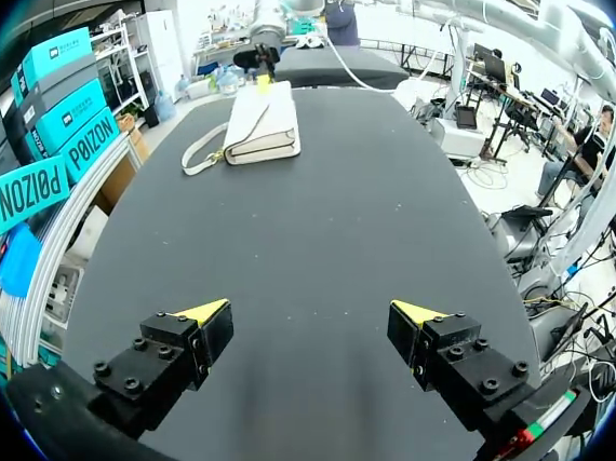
Does the bag @ [262, 125] lie beyond 70 cm of the camera? Write 1 for yes and 0 for no.
Answer:
0
Does the surface at [215, 212] lie beyond 40 cm of the camera? Write 1 for yes and 0 for no.
Answer:
0
Does the surface at [405, 324] lie beyond 20 cm of the camera? Write 1 for yes and 0 for no.
Answer:
0
